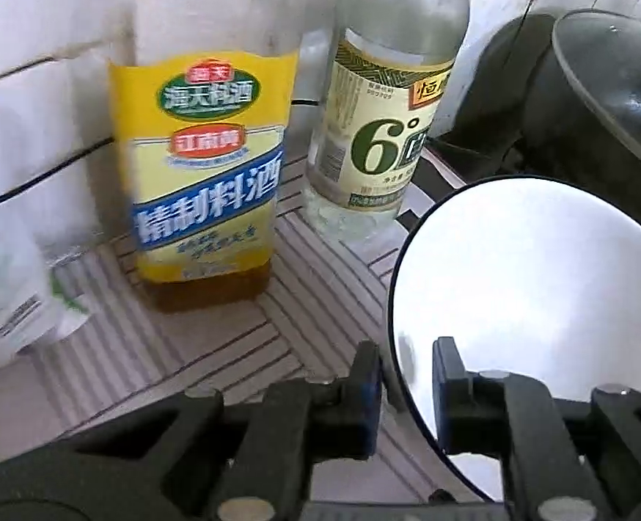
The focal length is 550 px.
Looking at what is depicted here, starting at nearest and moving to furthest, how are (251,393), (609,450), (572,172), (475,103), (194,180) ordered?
1. (609,450)
2. (194,180)
3. (251,393)
4. (572,172)
5. (475,103)

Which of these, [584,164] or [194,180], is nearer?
[194,180]

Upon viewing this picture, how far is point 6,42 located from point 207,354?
0.619 feet

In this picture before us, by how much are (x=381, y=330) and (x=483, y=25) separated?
28.8cm

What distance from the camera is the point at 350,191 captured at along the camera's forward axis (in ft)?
1.039

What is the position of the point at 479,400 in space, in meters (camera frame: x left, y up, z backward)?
(-0.030, -0.027, -0.102)

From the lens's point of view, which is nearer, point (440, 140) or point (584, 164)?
point (584, 164)

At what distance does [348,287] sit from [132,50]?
0.200m

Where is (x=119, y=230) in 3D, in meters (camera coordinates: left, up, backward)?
(0.127, 0.017, -0.330)

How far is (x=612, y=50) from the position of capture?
36.3cm

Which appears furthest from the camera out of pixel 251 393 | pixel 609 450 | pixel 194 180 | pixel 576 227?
pixel 251 393

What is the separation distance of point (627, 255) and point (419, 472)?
0.161 meters

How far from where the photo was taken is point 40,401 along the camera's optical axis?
0.856ft

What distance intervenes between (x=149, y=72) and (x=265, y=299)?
16.9 cm

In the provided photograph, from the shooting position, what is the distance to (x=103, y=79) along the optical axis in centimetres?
25.1

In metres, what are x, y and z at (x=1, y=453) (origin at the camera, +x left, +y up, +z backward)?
(0.169, -0.100, -0.240)

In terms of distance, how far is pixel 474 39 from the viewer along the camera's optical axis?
443 millimetres

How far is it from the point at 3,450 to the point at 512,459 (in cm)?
26.6

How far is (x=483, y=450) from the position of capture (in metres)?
0.099

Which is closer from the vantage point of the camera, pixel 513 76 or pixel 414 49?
pixel 414 49

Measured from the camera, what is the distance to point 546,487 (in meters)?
0.063

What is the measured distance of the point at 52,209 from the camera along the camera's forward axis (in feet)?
0.936

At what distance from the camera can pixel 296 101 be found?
0.338 metres
